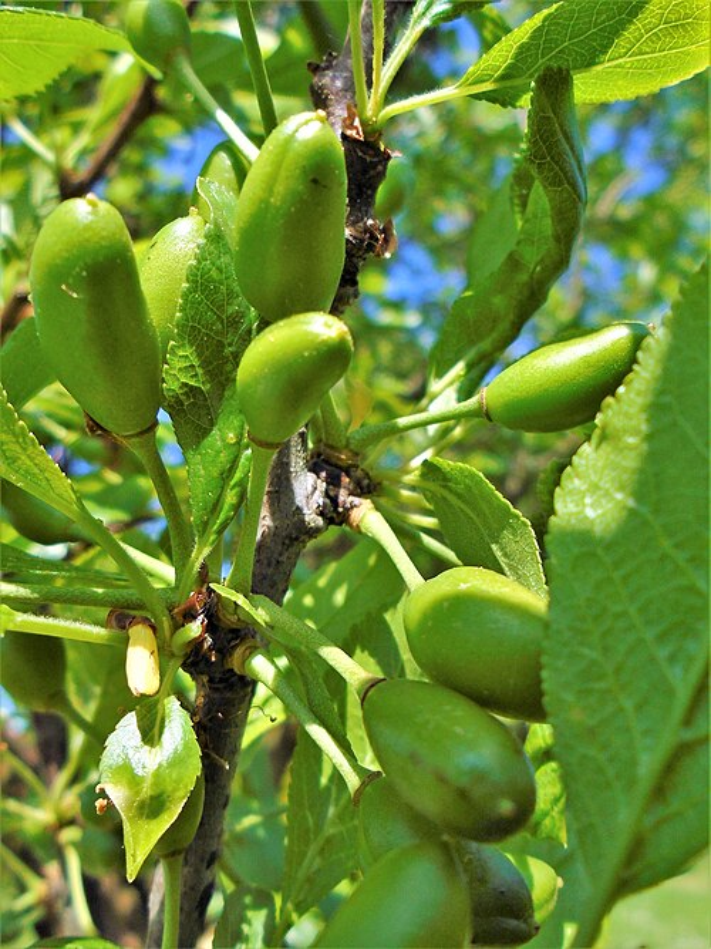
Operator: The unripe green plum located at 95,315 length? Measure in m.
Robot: 0.018 meters.
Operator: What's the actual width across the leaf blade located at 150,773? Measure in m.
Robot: Roughly 0.008 meters.
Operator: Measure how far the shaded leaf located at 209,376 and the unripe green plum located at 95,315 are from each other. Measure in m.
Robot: It's about 0.012 meters.
